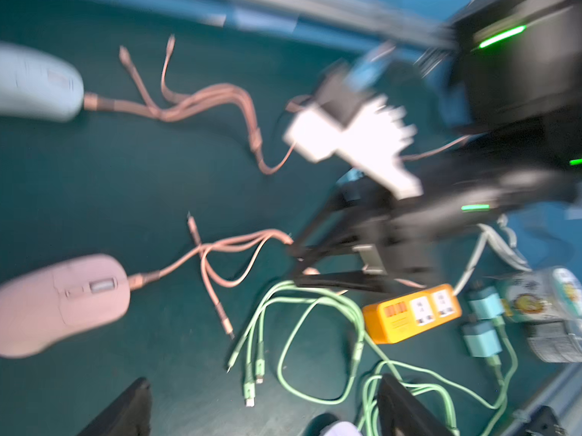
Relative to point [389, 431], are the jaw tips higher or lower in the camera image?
higher
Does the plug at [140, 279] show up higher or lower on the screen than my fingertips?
higher
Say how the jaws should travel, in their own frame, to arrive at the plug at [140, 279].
left 12.5 cm, down 6.5 cm, forward 15.0 cm
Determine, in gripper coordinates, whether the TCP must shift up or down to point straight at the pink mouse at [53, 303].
down
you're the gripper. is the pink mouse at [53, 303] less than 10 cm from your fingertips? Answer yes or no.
no
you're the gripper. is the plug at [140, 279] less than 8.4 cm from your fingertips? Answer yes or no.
no
